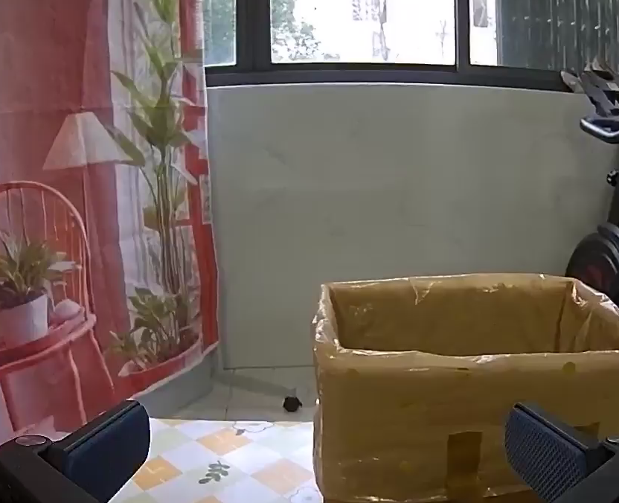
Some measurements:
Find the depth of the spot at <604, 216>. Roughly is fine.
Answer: The spot at <604, 216> sits about 183 cm away.
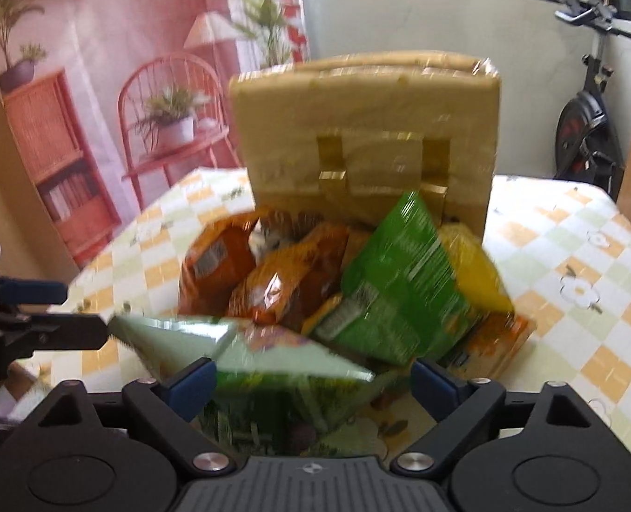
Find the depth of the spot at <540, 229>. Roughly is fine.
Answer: The spot at <540, 229> sits about 44 cm away.
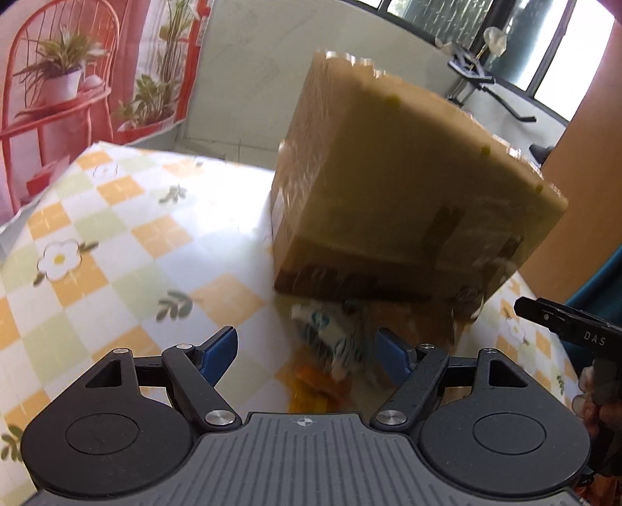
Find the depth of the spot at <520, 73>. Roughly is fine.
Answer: The spot at <520, 73> sits about 102 cm away.
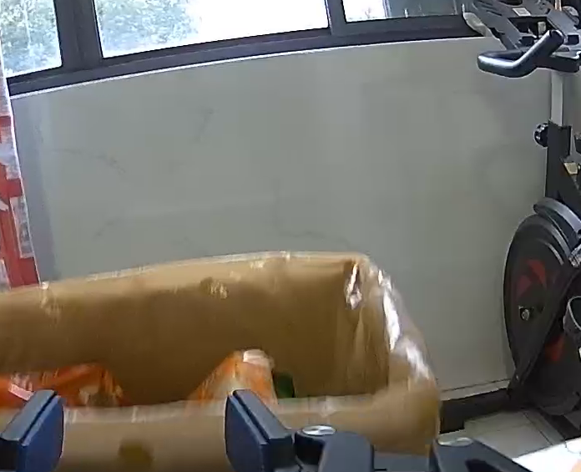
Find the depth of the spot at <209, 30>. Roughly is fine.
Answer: The spot at <209, 30> sits about 170 cm away.
